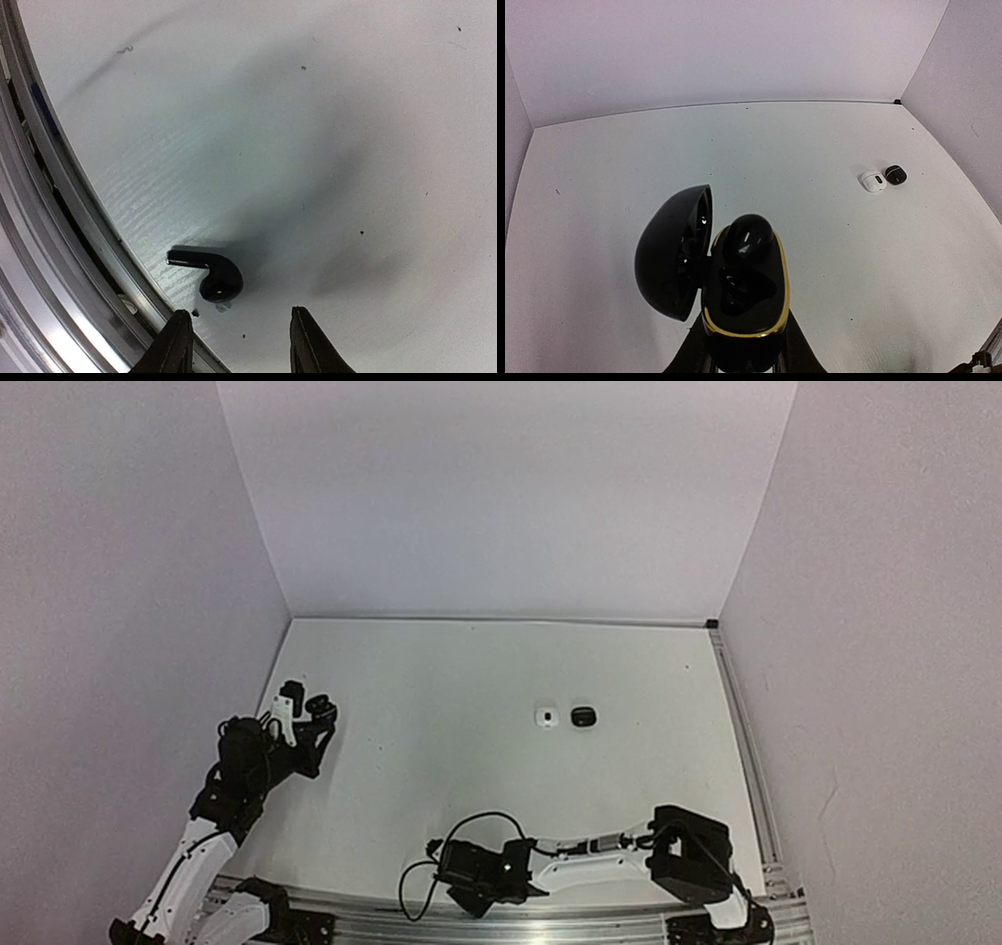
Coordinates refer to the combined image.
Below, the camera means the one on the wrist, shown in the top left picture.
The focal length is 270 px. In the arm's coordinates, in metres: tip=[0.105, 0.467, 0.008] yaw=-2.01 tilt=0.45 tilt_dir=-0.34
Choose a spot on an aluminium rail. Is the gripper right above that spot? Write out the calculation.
Aluminium rail: at (54, 225)
Going straight down, the gripper lands at: (242, 311)
Offset right in the image ≈ -0.093 m
Offset up in the image ≈ 0.035 m
Image right, in the arm's axes = (cos(yaw), sin(yaw)) = (cos(-2.01), sin(-2.01)) = (-0.425, -0.905)
Image up, in the arm's axes = (-sin(yaw), cos(yaw)) = (0.905, -0.425)
Move = offset right × image right + offset up × image up = -0.093 × (-0.425, -0.905) + 0.035 × (0.905, -0.425) = (0.071, 0.069) m
Target = tip + move = (0.105, 0.467) + (0.071, 0.069) = (0.176, 0.536) m
Length of the move = √(0.071² + 0.069²) = 0.099 m
Lined up (within 0.02 m)? 0.099 ≥ 0.02, so no
